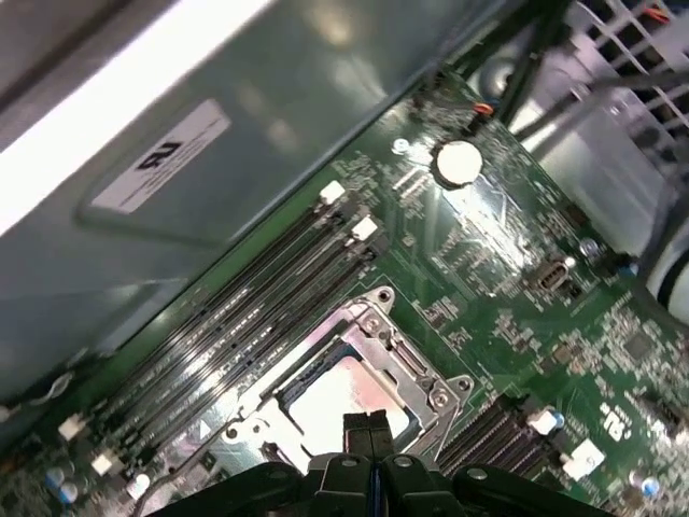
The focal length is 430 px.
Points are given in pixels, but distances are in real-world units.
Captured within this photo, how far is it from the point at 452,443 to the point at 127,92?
0.195 metres

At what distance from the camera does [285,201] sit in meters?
0.195

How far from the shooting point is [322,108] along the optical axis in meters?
0.135

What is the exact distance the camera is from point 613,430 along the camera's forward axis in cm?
20.1

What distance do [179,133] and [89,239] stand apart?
3.1 centimetres

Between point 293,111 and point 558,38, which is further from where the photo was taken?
point 558,38

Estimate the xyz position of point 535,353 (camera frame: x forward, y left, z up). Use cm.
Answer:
(20.0, -9.1, -4.3)

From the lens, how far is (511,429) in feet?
0.637

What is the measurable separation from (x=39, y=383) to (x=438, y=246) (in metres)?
0.175

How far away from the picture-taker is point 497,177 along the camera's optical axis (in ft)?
0.658

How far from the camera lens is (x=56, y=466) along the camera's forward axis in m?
0.192

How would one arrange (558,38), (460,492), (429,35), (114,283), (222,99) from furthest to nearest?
(558,38) → (429,35) → (114,283) → (460,492) → (222,99)

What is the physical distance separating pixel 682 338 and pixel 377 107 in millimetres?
182

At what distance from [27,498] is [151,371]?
0.265 feet

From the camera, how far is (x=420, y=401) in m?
0.191

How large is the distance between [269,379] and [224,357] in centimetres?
2.3

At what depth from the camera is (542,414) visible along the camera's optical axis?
0.183 meters

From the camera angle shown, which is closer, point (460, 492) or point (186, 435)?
point (460, 492)

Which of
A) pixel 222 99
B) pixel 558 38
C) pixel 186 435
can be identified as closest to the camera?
pixel 222 99

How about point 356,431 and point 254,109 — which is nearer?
point 254,109

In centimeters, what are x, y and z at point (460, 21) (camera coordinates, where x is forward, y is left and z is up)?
(17.2, -4.8, 9.8)

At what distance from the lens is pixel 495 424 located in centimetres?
19.5

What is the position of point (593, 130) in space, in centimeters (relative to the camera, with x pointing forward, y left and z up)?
(21.7, -12.9, 6.8)
